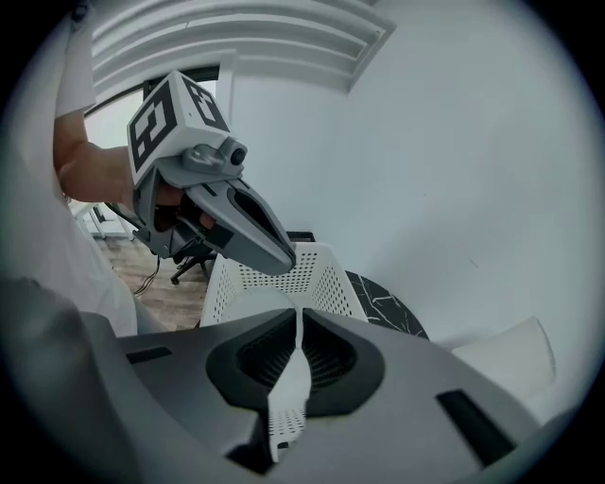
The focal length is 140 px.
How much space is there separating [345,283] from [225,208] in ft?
0.806

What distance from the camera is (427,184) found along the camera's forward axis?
1.358 ft

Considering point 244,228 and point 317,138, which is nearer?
point 244,228

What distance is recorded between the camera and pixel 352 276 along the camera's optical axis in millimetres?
557

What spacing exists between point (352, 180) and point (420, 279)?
650mm

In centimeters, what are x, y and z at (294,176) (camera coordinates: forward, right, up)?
(100.2, -7.2, 47.4)

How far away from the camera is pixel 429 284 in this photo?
40.5 cm

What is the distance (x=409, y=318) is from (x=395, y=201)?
480 mm

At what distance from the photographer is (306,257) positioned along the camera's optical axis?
13.88 inches

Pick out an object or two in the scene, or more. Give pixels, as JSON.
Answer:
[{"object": "cup", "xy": [248, 305]}]

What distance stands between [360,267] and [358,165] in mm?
585

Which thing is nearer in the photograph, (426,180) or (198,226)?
(198,226)

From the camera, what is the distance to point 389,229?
58.0 cm

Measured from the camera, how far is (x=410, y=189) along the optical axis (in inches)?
19.06

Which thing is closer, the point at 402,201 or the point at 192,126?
the point at 192,126

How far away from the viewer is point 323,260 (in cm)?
36.1

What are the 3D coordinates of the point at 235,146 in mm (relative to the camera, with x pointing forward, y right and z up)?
(109, -62, 85)

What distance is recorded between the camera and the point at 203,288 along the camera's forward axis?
3.507 feet
